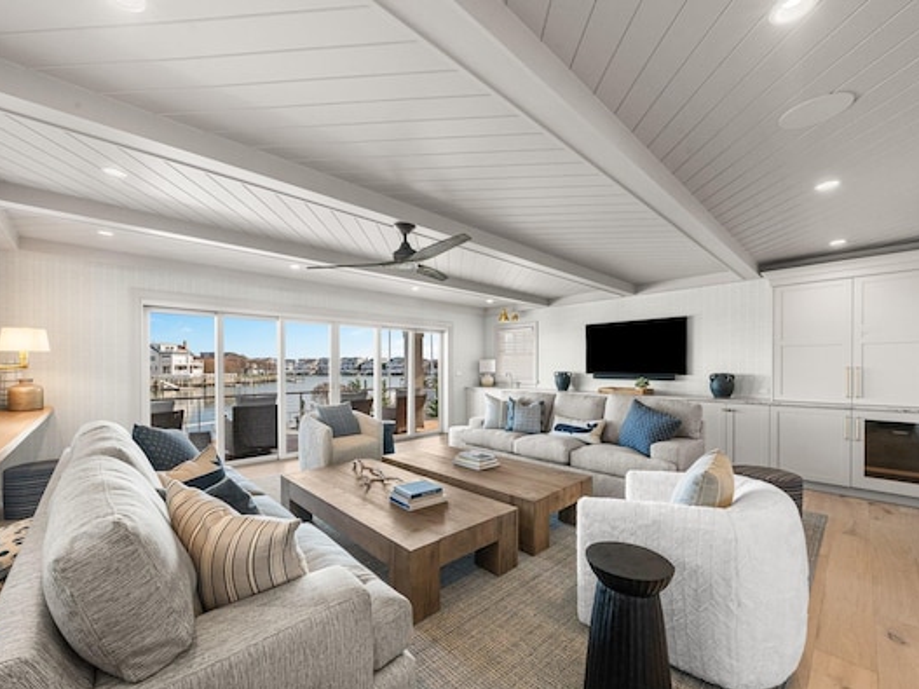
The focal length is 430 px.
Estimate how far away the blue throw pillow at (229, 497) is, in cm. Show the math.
Edge pixels: (212, 485), (259, 513)
True size ~ 24.3 cm
Size in the image = sqrt((259 - 212)**2 + (513 - 485)**2) = 55 px
Depth = focal length * true size / size in the image = 430 * 24.3 / 55 = 190.0 cm
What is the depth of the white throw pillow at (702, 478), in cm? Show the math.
Edge pixels: (673, 489), (735, 489)
True size ~ 26.4 cm
Size in the image = 735 - 673 = 62 px
Depth = focal length * true size / size in the image = 430 * 26.4 / 62 = 183.1 cm
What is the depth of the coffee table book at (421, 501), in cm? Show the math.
Edge pixels: (389, 498), (447, 500)
True size ~ 35.7 cm
Size in the image = sqrt((447 - 389)**2 + (500 - 498)**2) = 58 px
Depth = focal length * true size / size in the image = 430 * 35.7 / 58 = 264.7 cm
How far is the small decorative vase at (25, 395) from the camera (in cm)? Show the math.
Edge pixels: (5, 396), (44, 396)
True size ~ 31.7 cm
Size in the image = 44 - 5 = 39 px
Depth = focal length * true size / size in the image = 430 * 31.7 / 39 = 349.5 cm
